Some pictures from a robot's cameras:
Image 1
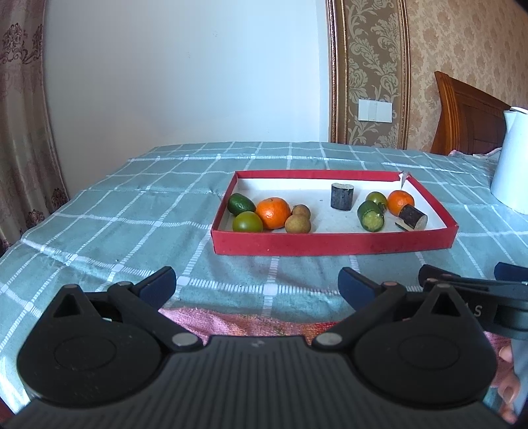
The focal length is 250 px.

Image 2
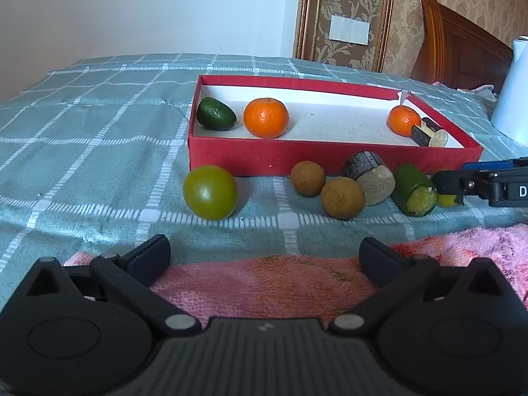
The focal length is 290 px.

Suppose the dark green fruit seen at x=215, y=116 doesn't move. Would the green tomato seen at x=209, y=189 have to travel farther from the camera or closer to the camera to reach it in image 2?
farther
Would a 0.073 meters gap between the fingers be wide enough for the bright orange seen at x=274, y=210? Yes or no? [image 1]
Yes
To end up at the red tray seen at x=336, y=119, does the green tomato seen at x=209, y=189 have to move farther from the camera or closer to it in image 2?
farther
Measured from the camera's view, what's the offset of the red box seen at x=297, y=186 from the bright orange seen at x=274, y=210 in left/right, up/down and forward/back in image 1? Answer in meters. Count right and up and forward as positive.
(0.050, 0.040, 0.121)
